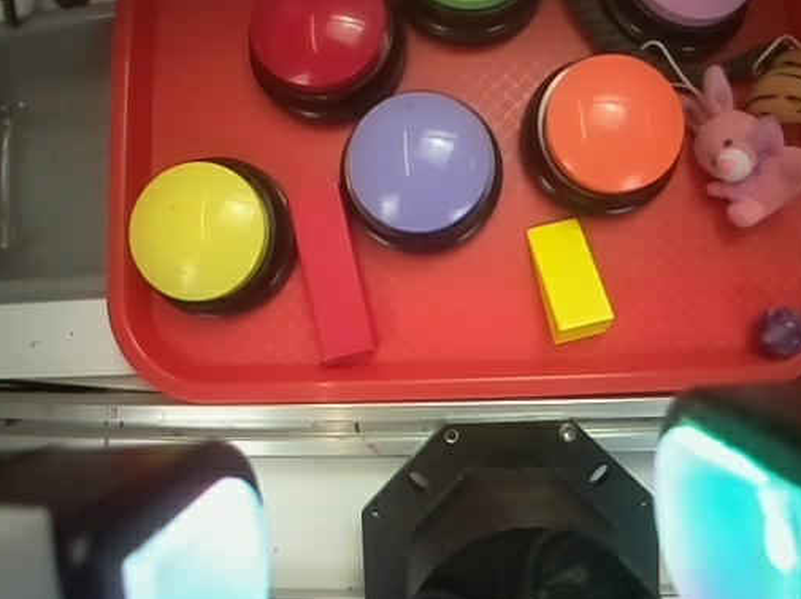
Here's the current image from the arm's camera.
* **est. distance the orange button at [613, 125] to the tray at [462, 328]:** 14.1 centimeters
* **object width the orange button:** 7.4 centimeters
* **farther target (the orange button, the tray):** the tray
